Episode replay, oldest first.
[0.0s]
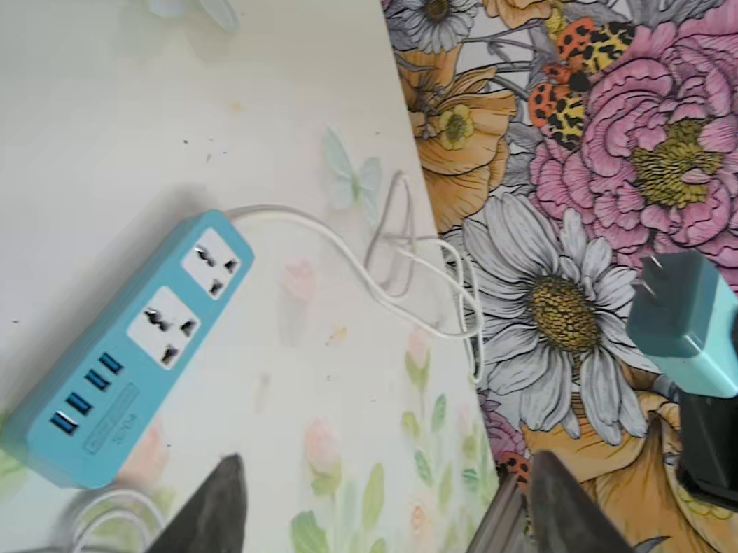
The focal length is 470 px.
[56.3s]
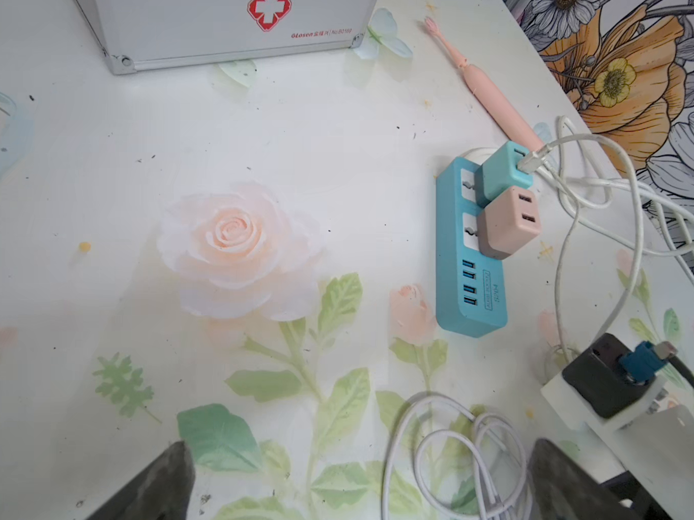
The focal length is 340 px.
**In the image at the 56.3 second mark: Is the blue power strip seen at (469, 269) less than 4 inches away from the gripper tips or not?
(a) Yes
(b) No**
b

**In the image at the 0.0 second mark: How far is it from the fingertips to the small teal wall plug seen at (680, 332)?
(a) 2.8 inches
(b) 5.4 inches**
b

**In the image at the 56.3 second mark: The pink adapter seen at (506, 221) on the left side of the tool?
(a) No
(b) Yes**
a

